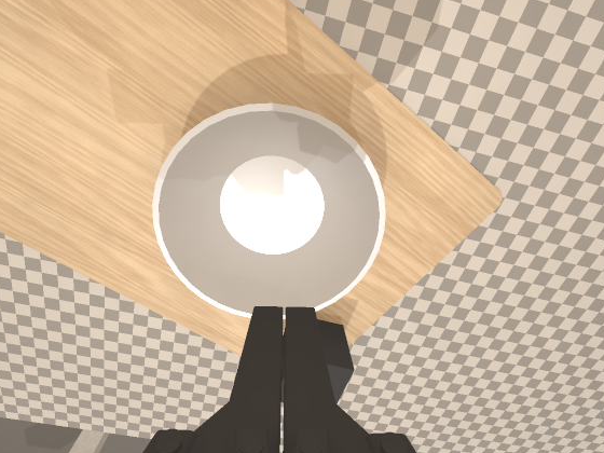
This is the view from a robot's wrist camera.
**For this image, is the bowl at column 269, row 209 less than 30 cm away from the camera? Yes or no?**
yes

**Would you say the spot at pixel column 5, row 1 sits under 6.2 cm away from the camera? Yes or no?**
no

**Is the spot at pixel column 177, row 325 nearer the camera than the spot at pixel column 133, row 175 is? Yes or no?**
no

**Camera-to-spot at pixel column 293, row 239 range?**
18.6 cm

**How far away does the spot at pixel column 11, row 126 sit from the point where this was shot?**
15.6 cm

